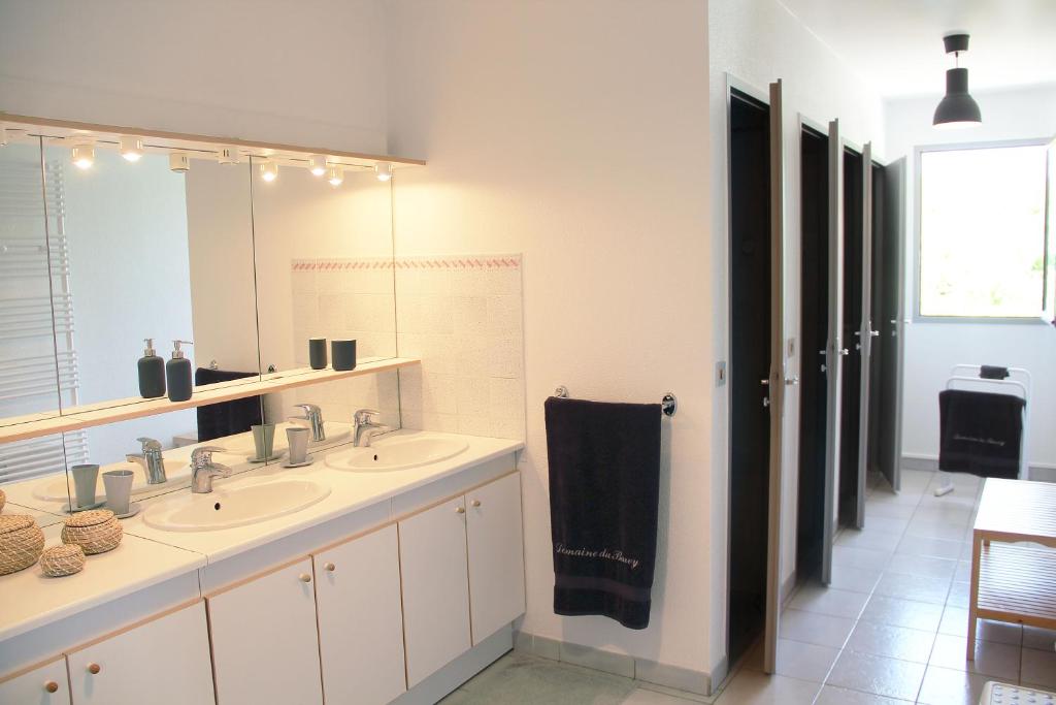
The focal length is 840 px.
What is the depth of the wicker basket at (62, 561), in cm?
187.8
